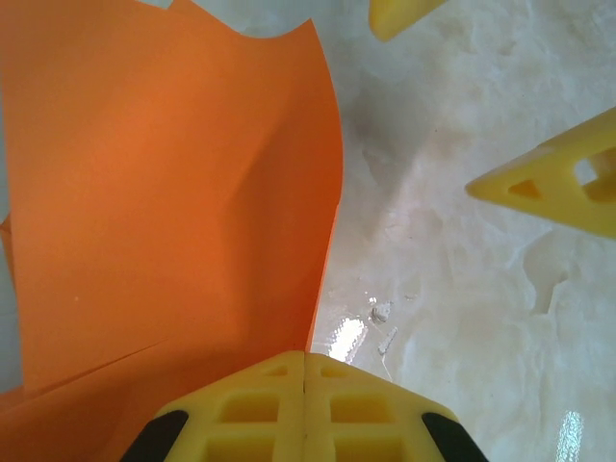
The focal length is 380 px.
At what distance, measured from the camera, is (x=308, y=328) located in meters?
0.118

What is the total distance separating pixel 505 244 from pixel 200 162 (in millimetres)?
138

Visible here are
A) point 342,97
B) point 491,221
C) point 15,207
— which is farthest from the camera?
point 491,221

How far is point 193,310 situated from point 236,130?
2.34 inches

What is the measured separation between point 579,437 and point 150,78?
219 mm

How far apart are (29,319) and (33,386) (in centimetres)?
1.5

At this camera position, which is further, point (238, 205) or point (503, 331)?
point (503, 331)

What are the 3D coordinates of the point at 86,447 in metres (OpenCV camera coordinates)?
(-0.050, 0.050, 0.087)

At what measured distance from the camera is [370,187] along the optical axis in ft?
0.472

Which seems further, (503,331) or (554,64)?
(554,64)

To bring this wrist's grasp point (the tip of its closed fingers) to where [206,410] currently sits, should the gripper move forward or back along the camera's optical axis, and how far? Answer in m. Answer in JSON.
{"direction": "back", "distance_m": 0.029}

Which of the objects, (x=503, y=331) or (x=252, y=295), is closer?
(x=252, y=295)

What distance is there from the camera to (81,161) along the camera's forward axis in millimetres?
99

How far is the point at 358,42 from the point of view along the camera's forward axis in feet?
0.525

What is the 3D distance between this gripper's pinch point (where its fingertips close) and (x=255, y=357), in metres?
0.023

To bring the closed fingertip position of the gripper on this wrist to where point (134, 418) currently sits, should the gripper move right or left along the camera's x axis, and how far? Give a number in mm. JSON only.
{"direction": "left", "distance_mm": 43}

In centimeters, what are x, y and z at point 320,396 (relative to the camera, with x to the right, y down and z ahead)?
(0.4, 3.0, 7.0)

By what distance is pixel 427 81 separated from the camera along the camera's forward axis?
17.4 cm

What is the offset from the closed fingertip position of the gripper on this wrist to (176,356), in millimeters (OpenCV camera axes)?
(-34, -1, 8)

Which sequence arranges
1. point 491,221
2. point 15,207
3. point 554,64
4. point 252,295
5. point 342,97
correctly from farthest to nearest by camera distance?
point 554,64 > point 491,221 > point 342,97 > point 252,295 > point 15,207

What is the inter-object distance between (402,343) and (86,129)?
119 millimetres

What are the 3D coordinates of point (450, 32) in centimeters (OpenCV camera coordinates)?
(7.6, -10.3, 19.2)

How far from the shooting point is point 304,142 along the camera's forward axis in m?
0.134

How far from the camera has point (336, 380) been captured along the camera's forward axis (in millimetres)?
76

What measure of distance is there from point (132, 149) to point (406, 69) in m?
0.125

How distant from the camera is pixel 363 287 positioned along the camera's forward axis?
0.432ft

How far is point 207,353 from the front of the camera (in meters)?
0.105
